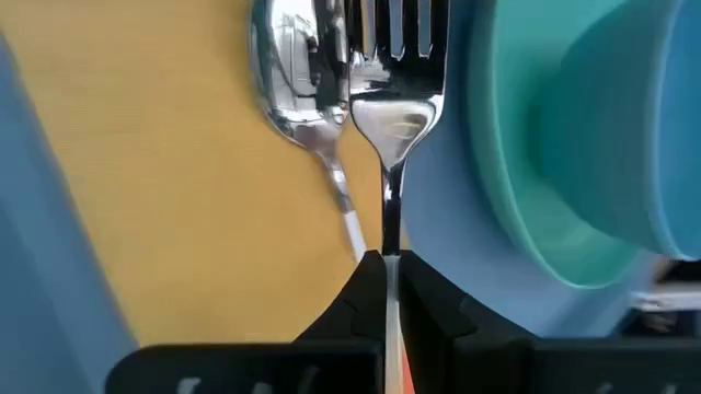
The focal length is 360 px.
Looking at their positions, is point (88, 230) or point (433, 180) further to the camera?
point (433, 180)

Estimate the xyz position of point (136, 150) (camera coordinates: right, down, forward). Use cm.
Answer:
(-6.9, -1.6, 11.1)

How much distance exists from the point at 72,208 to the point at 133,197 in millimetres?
16

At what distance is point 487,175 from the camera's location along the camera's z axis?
16.8 cm

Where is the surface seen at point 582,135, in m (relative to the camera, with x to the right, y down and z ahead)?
(0.105, -0.030, 0.162)

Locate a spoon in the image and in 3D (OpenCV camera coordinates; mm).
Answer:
[301,93], at (-18, -38, 124)

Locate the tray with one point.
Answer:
(439, 236)

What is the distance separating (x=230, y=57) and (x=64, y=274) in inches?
3.46

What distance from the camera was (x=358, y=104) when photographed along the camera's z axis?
0.331ft

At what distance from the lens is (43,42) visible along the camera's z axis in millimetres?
97

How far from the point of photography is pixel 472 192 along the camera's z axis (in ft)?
0.628

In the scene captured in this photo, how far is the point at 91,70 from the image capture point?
10.3 centimetres

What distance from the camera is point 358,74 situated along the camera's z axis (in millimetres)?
99

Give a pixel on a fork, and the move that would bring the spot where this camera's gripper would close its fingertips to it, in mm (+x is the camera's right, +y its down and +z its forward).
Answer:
(391, 76), offset (1, -54, -11)

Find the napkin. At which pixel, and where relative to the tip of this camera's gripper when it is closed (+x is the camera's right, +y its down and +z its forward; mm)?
[164, 197], offset (-73, -20, 8)

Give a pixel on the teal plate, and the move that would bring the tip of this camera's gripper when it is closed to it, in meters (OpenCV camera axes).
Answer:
[538, 164], offset (0.091, -0.039, 0.084)

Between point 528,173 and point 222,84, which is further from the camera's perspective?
point 528,173

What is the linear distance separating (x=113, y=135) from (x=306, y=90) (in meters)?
0.062

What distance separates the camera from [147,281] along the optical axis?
116 millimetres

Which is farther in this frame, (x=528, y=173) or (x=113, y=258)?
(x=528, y=173)

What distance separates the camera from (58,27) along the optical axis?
0.099 meters
